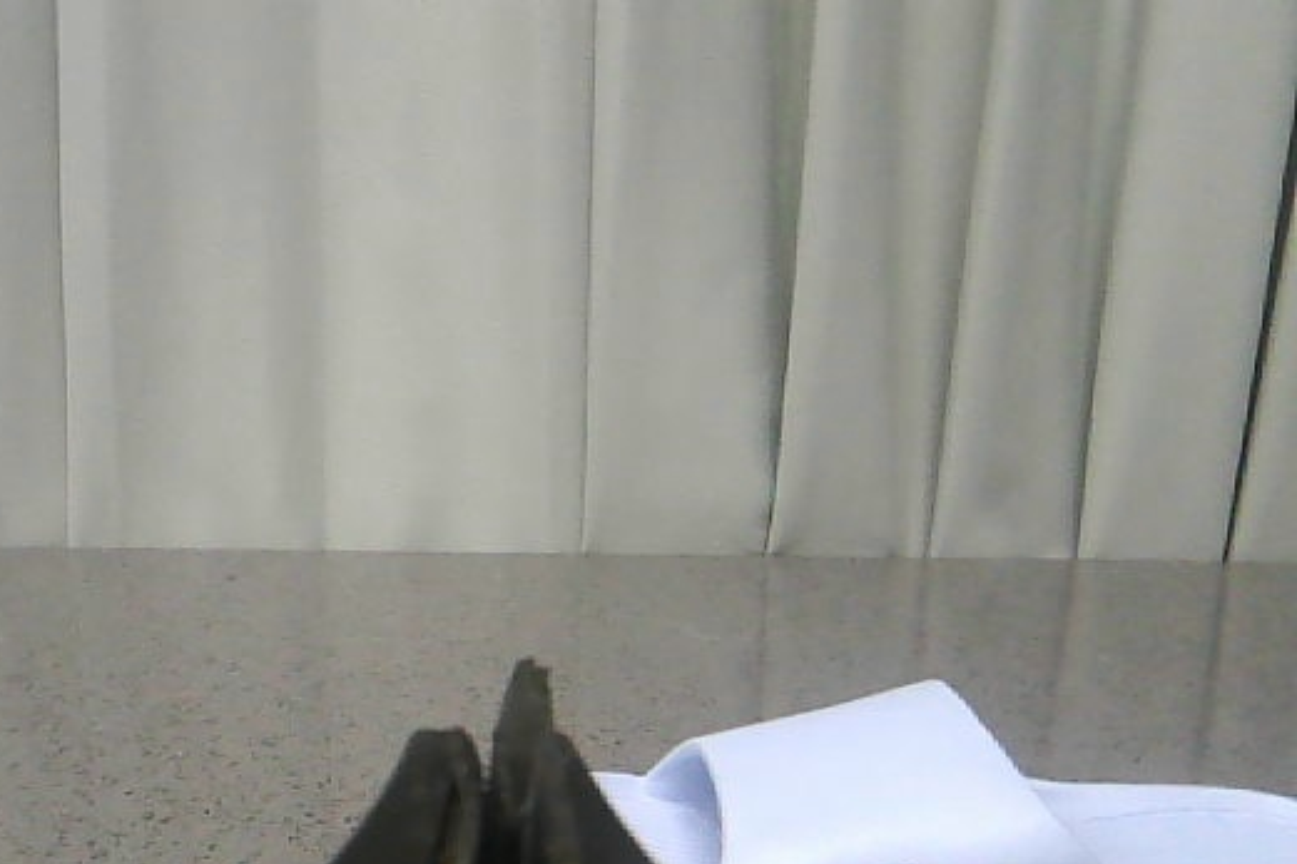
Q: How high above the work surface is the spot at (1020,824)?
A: around 4.9 cm
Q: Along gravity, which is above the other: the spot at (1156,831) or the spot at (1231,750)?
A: the spot at (1156,831)
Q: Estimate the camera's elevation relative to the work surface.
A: around 18.1 cm
